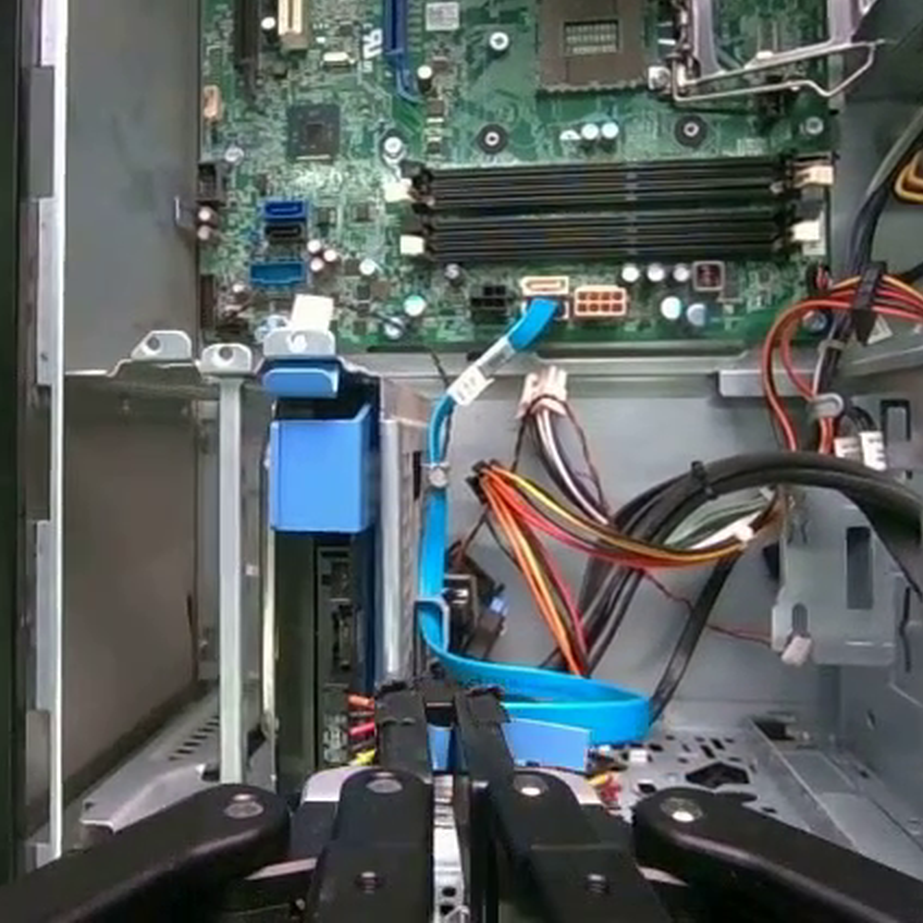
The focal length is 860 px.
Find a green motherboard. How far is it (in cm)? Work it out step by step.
Pixel: (449, 138)
Edges: (203, 113), (830, 113)
Size in pixels = 830 - 203 = 627 px
True size ≈ 24.0 cm
Depth = focal length * true size / size in pixels = 860 * 24.0 / 627 = 32.9 cm
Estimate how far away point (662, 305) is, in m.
0.317
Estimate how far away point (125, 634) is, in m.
0.279
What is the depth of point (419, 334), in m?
0.338
